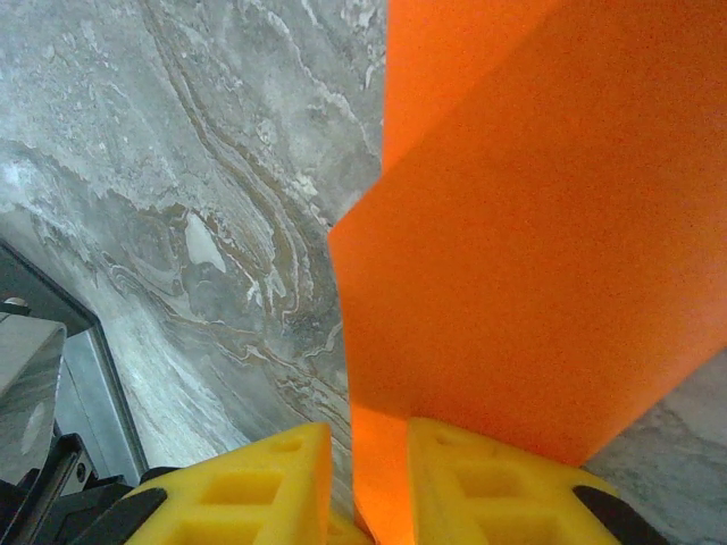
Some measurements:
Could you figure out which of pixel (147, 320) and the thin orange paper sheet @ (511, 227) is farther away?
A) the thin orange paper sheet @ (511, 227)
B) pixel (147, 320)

B

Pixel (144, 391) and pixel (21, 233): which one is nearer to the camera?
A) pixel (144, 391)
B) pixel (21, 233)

A

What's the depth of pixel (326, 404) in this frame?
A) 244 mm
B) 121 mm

B

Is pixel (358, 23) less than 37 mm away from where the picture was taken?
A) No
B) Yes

A

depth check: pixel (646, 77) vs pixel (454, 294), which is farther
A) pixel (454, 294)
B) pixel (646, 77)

A

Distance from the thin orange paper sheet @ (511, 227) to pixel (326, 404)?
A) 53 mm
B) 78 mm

B

